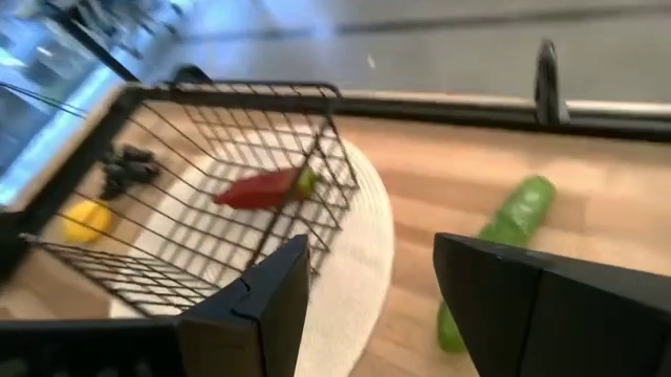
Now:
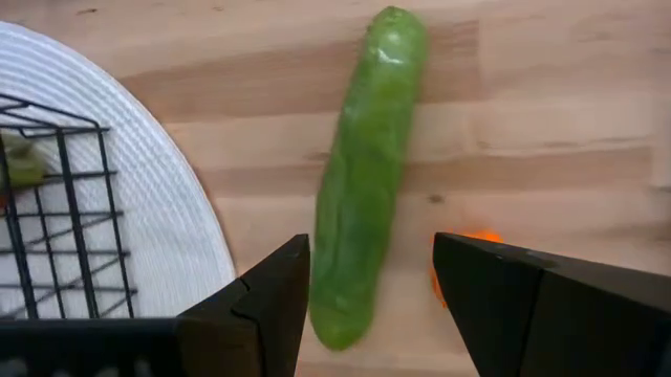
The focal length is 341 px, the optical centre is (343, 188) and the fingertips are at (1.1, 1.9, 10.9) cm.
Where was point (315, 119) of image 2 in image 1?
[474, 216]
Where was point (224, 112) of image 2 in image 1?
[426, 200]
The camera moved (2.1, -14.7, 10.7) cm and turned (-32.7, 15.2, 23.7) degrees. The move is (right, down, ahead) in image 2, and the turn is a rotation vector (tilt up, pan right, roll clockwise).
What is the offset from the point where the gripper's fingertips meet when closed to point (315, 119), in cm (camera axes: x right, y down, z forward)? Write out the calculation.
Same point in image 1: (474, 216)
Lens distortion: small
With the camera's turn undone = (474, 216) rotated by (32.7, -15.2, -23.7) degrees = (347, -28)
Parallax in y = -28 - 119 = -147 px
Pixels from centre = -28 - 188 = -216 px
Depth = (focal length * move down - pixels from centre * move ahead) / parallax = (341 * (-14.7) - (-216) * 10.7) / (-147) = (-5012.7 - (-2311.2)) / (-147) = -2701.5 / (-147) = 18.4 cm
Right of the camera = (x - centre x) * depth / focal length = (315 - 343) * 18.4 / 341 = -1.5 cm
Down from the camera = (y - centre y) * depth / focal length = (119 - 188) * 18.4 / 341 = -3.7 cm
From the fingertips = (right, down, depth) - fingertips = (-1.5, -3.7, 18.4) - (1.1, 1.9, 10.9) = (-2.6, -5.6, 7.5) cm
Between the fingers? no
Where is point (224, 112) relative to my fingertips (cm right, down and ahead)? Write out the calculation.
Same point in image 1: (426, 200)
Lens distortion: small
With the camera's turn undone = (426, 200) rotated by (32.7, -15.2, -23.7) degrees = (293, -29)
Parallax in y = -29 - 112 = -141 px
Pixels from centre = -29 - 188 = -217 px
Depth = (focal length * move down - pixels from centre * move ahead) / parallax = (341 * (-14.7) - (-217) * 10.7) / (-141) = (-5012.7 - (-2321.9)) / (-141) = -2690.8 / (-141) = 19.1 cm
Right of the camera = (x - centre x) * depth / focal length = (224 - 343) * 19.1 / 341 = -6.7 cm
Down from the camera = (y - centre y) * depth / focal length = (112 - 188) * 19.1 / 341 = -4.3 cm
From the fingertips = (right, down, depth) - fingertips = (-6.7, -4.3, 19.1) - (1.1, 1.9, 10.9) = (-7.8, -6.2, 8.2) cm
Between the fingers? no
